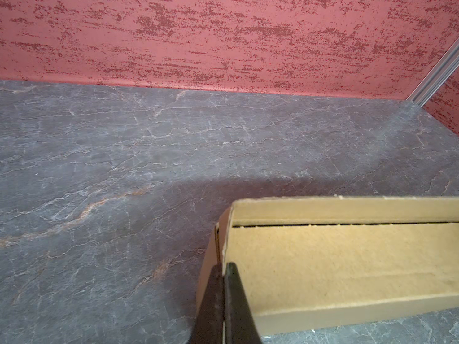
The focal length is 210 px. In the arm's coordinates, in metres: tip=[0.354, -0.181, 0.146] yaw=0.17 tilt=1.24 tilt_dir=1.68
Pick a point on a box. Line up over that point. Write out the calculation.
Box: pixel (338, 260)
Spot straight below the gripper: (197, 328)
Offset right in the image ~ 0.064 m
Offset up in the image ~ 0.011 m
Image right, in the arm's axes = (cos(yaw), sin(yaw)) = (cos(0.17), sin(0.17)) = (0.986, 0.169)
Image up, in the arm's axes = (-sin(yaw), cos(yaw)) = (-0.169, 0.986)
Move = offset right * image right + offset up * image up = 0.064 * (0.986, 0.169) + 0.011 * (-0.169, 0.986) = (0.061, 0.022) m
New position = tip + move = (0.354, -0.181) + (0.061, 0.022) = (0.415, -0.159) m
Length of the move = sqrt(0.061**2 + 0.022**2) = 0.065 m
Lined up before moving (within 0.02 m)? 0.065 >= 0.02, so no
